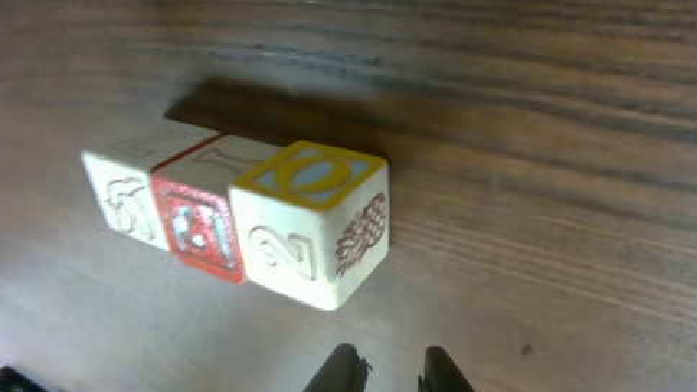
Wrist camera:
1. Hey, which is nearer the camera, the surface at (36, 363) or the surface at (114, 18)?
Should be the surface at (114, 18).
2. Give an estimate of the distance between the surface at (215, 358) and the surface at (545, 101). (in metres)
Best guess: 0.206 m.
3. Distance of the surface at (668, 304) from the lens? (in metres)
I'd estimate 0.100 m.
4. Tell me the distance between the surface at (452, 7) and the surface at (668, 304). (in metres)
Just about 0.083 m.
